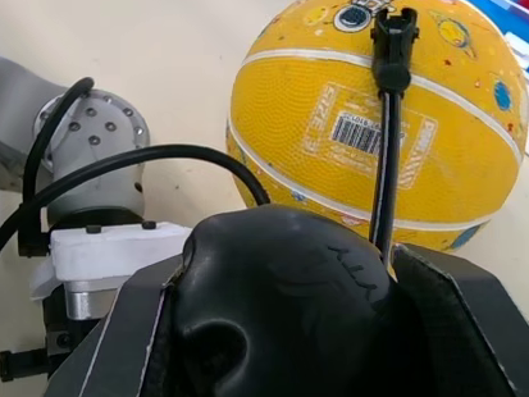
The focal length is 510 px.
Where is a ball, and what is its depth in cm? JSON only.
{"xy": [306, 110], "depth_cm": 22.2}
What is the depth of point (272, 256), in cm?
7.8
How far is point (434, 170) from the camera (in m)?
0.218
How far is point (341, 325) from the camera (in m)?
0.073
